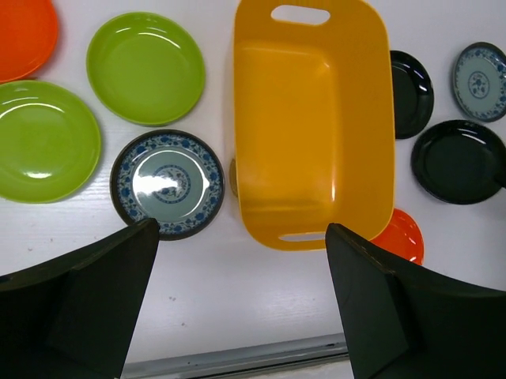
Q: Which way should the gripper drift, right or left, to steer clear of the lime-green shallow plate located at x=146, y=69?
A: Right.
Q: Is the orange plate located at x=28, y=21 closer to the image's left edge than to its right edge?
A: Yes.
